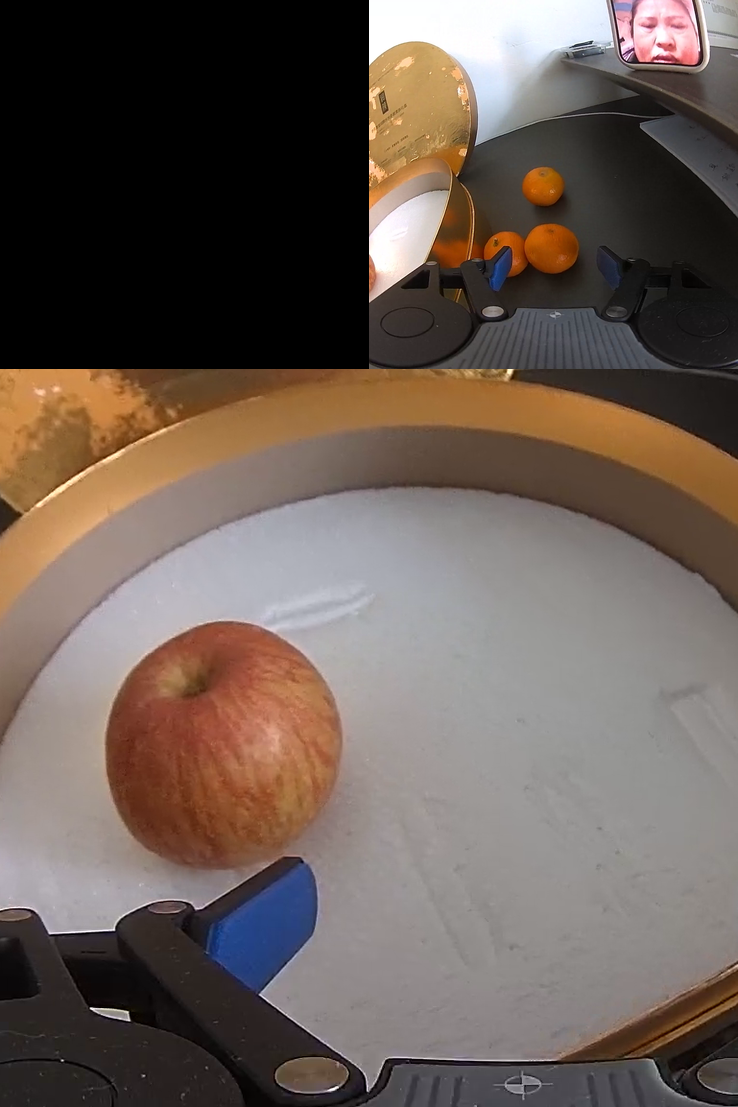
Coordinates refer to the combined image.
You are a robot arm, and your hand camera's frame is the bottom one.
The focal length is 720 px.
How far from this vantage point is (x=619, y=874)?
23.0 cm

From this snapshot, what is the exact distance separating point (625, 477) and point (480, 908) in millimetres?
220

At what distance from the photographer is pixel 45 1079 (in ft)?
0.204

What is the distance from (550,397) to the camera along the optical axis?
0.315m

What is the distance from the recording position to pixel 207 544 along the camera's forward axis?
36.4 cm

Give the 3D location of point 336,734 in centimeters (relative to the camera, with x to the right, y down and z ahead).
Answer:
(-1.1, -0.1, 23.2)

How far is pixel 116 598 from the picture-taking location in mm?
347

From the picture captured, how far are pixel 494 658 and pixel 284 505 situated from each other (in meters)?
0.158

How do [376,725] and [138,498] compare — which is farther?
[138,498]

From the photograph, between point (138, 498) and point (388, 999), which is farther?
point (138, 498)

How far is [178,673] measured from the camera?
219 millimetres

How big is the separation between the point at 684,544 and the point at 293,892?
271mm

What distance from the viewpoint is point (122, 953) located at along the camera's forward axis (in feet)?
0.312

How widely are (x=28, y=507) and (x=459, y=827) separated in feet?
0.989

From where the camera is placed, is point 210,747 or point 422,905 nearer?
point 210,747

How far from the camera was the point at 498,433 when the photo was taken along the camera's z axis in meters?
0.341

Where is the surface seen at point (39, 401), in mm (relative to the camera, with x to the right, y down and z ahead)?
(-193, -177, 337)
